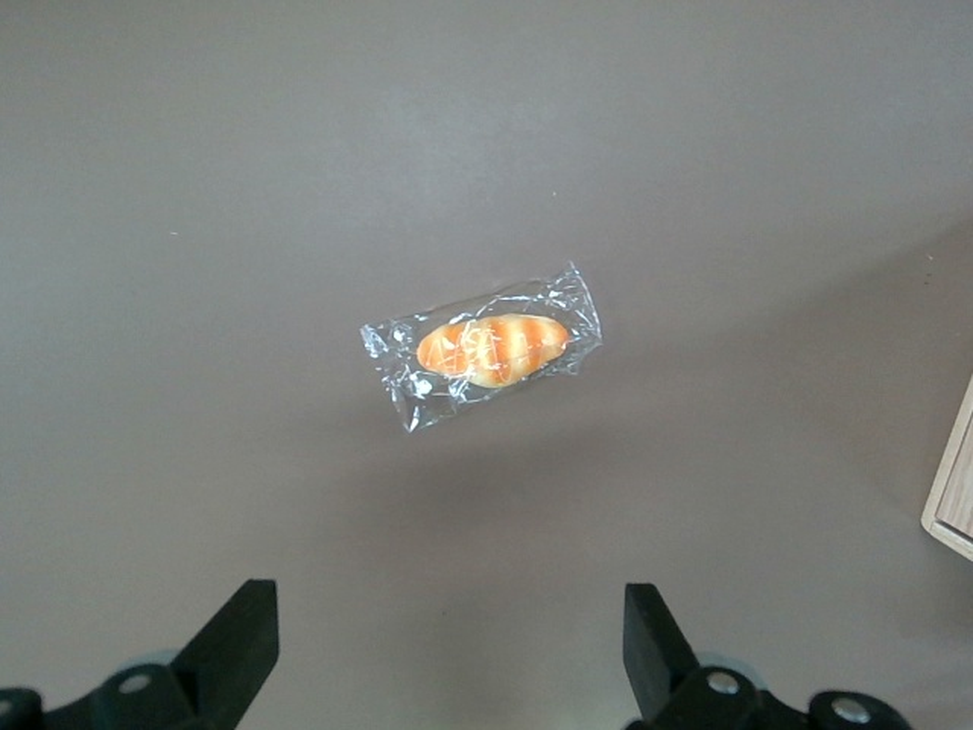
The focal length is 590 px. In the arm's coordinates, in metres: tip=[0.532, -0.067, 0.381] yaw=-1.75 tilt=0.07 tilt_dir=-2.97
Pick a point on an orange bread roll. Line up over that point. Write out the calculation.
Orange bread roll: pixel (491, 350)
Where the gripper would land: (464, 344)
Error right in the picture ~ 0.023 m
Error up in the picture ~ -0.004 m
Picture right, in the arm's axes = (cos(yaw), sin(yaw)) = (cos(-1.75), sin(-1.75)) = (-0.178, -0.984)
Picture up, in the arm's axes = (-sin(yaw), cos(yaw)) = (0.984, -0.178)
Move = error right * picture right + error up * picture up = 0.023 * (-0.178, -0.984) + (-0.004) * (0.984, -0.178) = (-0.008, -0.022) m
Target = tip + move = (0.532, -0.067) + (-0.008, -0.022) = (0.524, -0.089) m
Length of the move = sqrt((-0.008)**2 + (-0.022)**2) = 0.023 m
Lined up before moving (within 0.02 m)? 0.023 >= 0.02, so no
